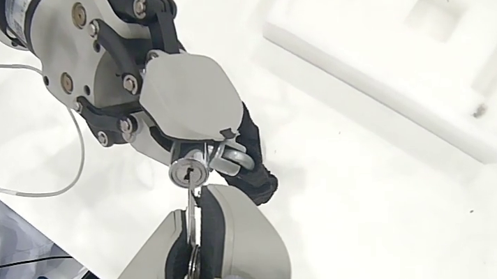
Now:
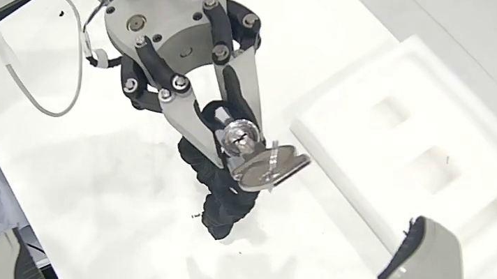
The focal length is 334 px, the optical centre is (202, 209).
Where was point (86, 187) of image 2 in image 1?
[88, 186]
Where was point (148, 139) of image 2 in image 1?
hidden
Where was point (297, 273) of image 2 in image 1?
[327, 184]
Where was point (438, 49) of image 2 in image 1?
out of view
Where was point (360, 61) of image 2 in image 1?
out of view
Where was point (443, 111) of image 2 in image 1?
out of view
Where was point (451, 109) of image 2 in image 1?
out of view
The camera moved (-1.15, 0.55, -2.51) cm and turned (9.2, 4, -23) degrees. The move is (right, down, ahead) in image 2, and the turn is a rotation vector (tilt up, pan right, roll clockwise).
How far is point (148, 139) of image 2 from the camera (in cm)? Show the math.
Same point in image 1: hidden, so can't triangulate
Estimated depth ~ 49.2 cm
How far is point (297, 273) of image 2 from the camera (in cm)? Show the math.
Same point in image 1: (327, 184)
Lens distortion: small
Corrected for the turn = (327, 184) rotated by (-9.2, -4, 23) degrees = (292, 282)
Shift in y = 282 - 273 = 9 px, too small to triangulate
Estimated depth ~ 43.4 cm
